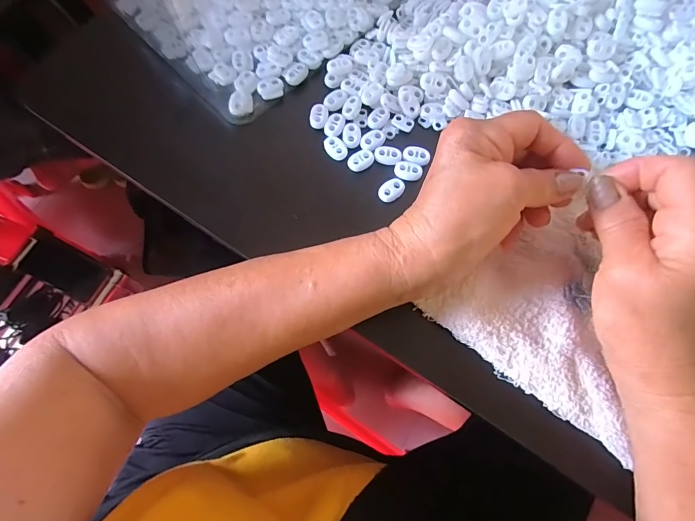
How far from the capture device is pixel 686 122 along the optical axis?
0.314m

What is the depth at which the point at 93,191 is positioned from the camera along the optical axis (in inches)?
45.38

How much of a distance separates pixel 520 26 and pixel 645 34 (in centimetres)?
9.9

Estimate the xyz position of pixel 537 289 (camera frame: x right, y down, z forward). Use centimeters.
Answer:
(13.5, 2.0, 27.1)

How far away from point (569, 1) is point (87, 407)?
1.447 ft

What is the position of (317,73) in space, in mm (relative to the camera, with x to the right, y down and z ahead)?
(-27, -167, 342)

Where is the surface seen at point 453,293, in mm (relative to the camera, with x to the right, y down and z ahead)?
(74, 23, 265)

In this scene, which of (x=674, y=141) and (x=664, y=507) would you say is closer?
(x=664, y=507)

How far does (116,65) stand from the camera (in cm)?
50.8

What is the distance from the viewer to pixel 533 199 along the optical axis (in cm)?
22.1

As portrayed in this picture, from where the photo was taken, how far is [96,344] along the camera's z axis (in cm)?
22.1

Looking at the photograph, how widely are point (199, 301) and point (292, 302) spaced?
0.190ft

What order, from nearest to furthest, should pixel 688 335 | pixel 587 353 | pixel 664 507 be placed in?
1. pixel 688 335
2. pixel 664 507
3. pixel 587 353

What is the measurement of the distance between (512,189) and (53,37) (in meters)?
0.532

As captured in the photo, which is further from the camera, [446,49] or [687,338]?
[446,49]

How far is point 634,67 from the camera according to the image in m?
0.320

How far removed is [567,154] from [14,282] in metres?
0.919

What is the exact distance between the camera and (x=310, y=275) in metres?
0.226

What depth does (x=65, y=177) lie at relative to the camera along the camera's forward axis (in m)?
1.089

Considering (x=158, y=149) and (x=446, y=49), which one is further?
(x=158, y=149)

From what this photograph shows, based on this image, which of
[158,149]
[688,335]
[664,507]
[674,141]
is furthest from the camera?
[158,149]

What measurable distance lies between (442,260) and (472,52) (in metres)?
0.213

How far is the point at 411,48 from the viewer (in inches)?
12.95
